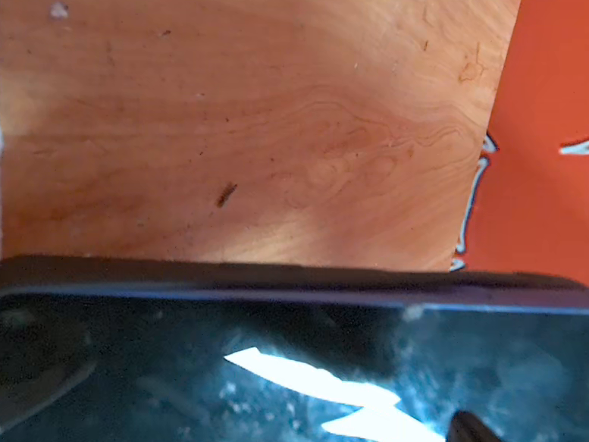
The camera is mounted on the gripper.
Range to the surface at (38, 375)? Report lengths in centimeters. 8.5 cm, roughly.
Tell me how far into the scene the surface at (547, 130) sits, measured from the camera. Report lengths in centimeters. Its depth is about 62.3 cm.
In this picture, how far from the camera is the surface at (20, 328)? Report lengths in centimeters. 8.1 cm, roughly.
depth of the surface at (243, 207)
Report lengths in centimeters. Estimated at 17.1 cm.
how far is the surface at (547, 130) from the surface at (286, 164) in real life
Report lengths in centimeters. About 51.6 cm, straight-line.
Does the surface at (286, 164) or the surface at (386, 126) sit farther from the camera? My answer is the surface at (386, 126).
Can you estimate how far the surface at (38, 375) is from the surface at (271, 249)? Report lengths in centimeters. That's roughly 12.1 cm.
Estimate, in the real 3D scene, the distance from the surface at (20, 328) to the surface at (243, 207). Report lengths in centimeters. 9.7 cm
